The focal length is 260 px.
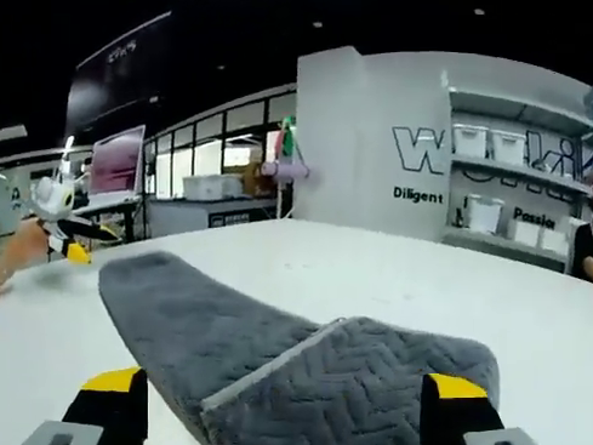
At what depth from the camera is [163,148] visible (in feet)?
18.27

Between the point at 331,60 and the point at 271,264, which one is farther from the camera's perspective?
the point at 331,60

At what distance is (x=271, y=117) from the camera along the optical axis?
12.910 feet

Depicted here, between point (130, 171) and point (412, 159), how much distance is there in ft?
8.07

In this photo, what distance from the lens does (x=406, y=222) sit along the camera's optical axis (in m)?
2.49

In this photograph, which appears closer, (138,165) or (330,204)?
(138,165)

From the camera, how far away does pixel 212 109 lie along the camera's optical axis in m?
4.55

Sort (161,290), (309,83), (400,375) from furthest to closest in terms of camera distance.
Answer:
(309,83)
(161,290)
(400,375)

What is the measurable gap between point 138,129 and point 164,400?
855 mm

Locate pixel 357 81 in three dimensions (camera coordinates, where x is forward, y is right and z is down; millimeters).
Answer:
(2535, 694, -1604)

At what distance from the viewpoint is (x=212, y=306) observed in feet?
0.92

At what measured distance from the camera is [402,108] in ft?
7.78

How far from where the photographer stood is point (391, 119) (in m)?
2.45

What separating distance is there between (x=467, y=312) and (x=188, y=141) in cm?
574.4

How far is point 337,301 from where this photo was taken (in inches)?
14.03

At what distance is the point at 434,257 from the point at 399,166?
6.795ft

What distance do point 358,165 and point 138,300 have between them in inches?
104.09

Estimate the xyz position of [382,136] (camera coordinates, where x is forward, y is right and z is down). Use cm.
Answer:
(251.7, 91.0, -93.0)

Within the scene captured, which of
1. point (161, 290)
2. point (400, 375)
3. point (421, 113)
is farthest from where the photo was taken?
point (421, 113)

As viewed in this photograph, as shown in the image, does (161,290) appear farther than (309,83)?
No

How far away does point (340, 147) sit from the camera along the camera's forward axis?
2.72 meters

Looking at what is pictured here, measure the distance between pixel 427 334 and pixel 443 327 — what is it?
133 mm

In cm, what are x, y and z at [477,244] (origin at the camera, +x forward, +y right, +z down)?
(198.9, 171.2, 13.8)
